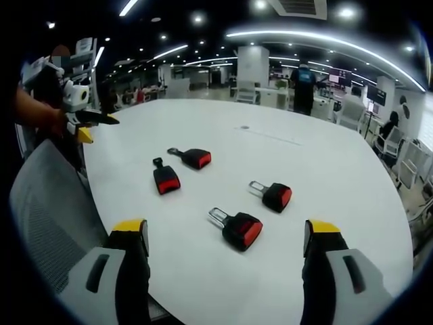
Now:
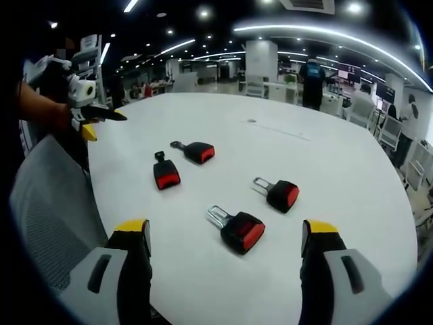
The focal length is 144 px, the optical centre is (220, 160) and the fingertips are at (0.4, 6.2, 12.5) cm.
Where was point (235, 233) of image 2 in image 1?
[236, 232]
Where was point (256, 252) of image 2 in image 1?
[254, 249]
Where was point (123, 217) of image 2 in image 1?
[123, 218]
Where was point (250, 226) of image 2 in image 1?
[249, 225]
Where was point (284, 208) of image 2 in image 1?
[279, 209]
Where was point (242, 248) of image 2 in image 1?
[243, 245]
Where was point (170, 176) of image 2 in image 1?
[170, 181]
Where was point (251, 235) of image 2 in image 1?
[250, 233]
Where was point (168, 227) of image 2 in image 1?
[169, 229]
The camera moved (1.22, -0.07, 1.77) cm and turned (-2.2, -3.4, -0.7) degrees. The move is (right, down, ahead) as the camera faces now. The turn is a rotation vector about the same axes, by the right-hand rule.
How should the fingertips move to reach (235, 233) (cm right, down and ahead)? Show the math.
Match in image 1: (236, 232)
Lens distortion: small
With the camera's turn undone = (236, 232) rotated by (2.2, 3.4, 0.7) degrees = (244, 226)
Parallax in x = 244 - 235 = 9 px, too small to triangulate
Depth by eye: about 16.3 cm
Right of the camera: about 1.9 cm
Down from the camera: about 9.3 cm
From the fingertips = (right, down, depth) - fingertips = (1.9, 9.3, 16.3) - (0.4, 6.2, 12.5) = (1.5, 3.1, 3.8) cm
Between the fingers? no
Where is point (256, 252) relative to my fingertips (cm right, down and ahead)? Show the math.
Match in image 1: (254, 249)
Lens distortion: too large to triangulate
Depth by eye: about 16.3 cm
Right of the camera: about 4.9 cm
Down from the camera: about 12.6 cm
From the fingertips = (right, down, depth) - fingertips = (4.9, 12.6, 16.3) - (0.4, 6.2, 12.5) = (4.5, 6.4, 3.8) cm
Between the fingers? no
